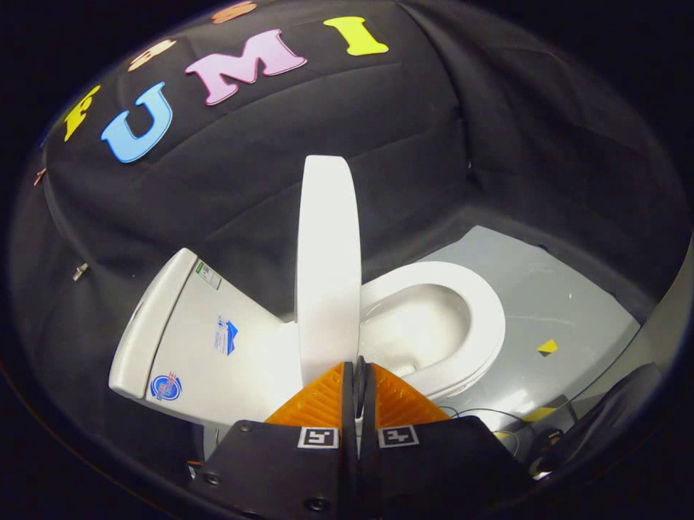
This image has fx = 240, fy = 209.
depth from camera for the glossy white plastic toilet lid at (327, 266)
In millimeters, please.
128 mm from the camera.
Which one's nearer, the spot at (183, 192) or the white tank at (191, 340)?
Closer: the white tank at (191, 340)
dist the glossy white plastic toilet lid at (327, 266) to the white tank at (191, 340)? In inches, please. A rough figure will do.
~12 in
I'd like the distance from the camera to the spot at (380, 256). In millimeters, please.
It's about 1060 mm away.
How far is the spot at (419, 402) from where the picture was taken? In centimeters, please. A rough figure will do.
That's 8 cm.
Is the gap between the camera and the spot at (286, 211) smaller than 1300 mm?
yes
